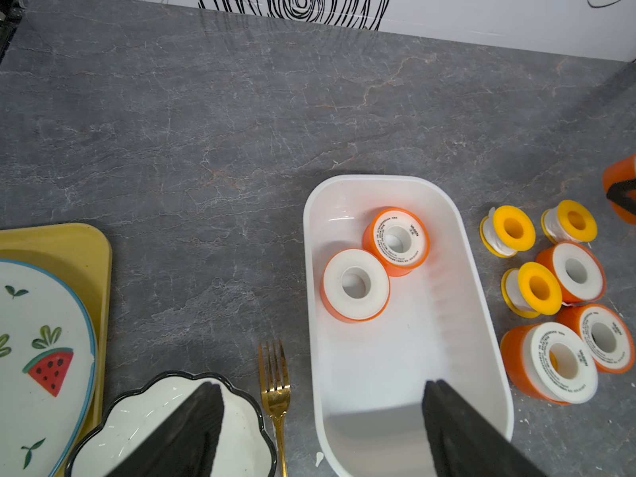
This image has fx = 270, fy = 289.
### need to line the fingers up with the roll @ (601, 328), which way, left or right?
right

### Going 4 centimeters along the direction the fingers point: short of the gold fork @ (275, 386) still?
yes

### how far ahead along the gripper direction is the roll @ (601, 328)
approx. 17.1 centimeters

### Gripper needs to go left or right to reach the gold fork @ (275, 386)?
left

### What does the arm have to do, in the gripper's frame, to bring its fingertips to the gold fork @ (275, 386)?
4.4 centimeters to the left, 14.0 centimeters down and 10.4 centimeters forward

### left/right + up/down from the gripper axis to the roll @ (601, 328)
32.6 centimeters to the right and 13.7 centimeters down

